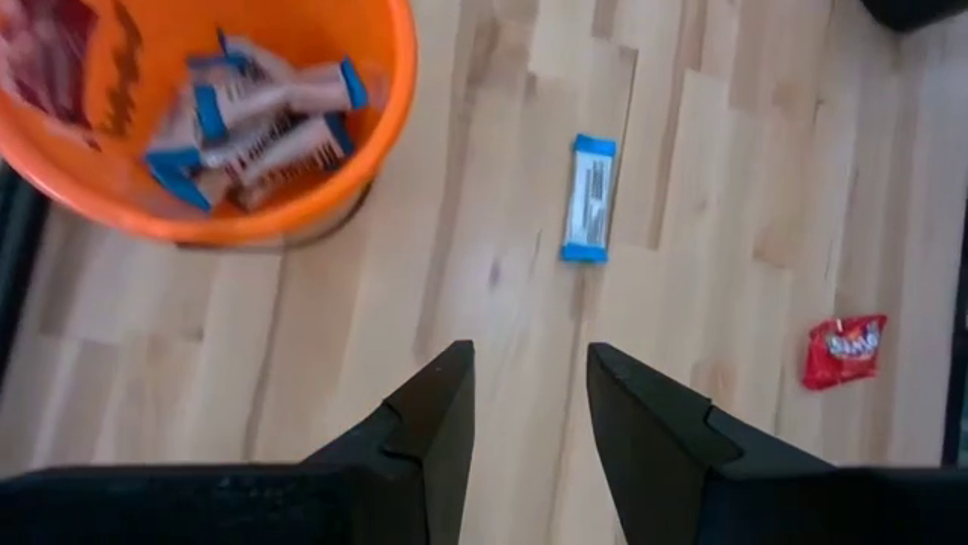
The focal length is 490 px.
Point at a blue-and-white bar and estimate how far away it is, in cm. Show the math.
Pixel: (589, 197)
Opposite edges: (583, 262), (594, 137)
Size in the image = √((594 - 583)² + (262 - 137)²) = 125 px
Actual size ≈ 9.6 cm
Depth = focal length · actual size / size in the image = 490 · 9.6 / 125 = 37.6 cm
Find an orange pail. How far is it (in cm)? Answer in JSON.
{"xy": [227, 137], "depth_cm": 27.0}
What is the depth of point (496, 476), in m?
0.350
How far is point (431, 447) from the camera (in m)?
0.063
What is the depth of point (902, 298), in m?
0.447
